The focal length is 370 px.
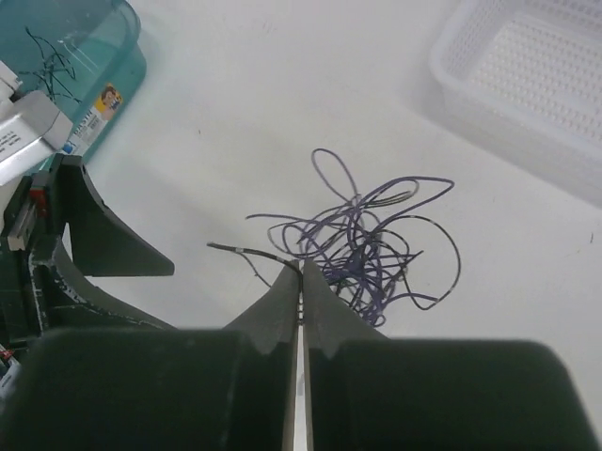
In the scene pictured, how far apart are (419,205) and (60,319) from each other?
416 millimetres

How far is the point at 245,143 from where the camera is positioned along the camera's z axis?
1.765 feet

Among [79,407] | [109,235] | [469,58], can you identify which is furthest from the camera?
[469,58]

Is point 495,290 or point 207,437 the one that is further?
point 495,290

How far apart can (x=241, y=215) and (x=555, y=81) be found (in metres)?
0.48

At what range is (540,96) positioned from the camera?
51.6 cm

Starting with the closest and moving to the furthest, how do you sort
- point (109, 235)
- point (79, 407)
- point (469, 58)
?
point (79, 407), point (109, 235), point (469, 58)

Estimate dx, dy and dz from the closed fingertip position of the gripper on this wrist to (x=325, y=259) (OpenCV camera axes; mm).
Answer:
(31, 28, 325)

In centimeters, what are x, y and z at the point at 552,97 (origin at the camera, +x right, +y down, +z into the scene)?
(35.1, -17.8, 51.5)

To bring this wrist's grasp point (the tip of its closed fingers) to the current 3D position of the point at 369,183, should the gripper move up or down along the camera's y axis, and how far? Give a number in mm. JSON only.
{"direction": "up", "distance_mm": 73}

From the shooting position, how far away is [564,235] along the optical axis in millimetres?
464

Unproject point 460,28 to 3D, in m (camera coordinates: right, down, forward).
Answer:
(0.191, -0.237, 0.445)

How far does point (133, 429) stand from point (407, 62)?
614 mm

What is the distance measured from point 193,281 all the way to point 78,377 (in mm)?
474

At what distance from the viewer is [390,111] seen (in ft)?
1.75

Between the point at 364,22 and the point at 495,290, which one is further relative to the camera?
the point at 364,22

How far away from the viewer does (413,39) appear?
0.57 m

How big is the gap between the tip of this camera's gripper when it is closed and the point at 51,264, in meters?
0.13

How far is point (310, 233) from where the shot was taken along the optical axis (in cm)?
48.8

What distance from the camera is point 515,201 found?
18.94 inches

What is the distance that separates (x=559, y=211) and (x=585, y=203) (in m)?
0.04

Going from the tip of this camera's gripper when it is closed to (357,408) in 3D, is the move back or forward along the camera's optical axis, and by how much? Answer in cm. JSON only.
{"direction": "back", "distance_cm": 11.7}

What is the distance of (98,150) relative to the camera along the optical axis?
0.56 m

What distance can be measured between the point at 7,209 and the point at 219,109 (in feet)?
1.34

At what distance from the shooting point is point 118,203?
1.730 feet

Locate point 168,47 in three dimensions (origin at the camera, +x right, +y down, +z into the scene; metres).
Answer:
(-0.220, -0.290, 0.603)
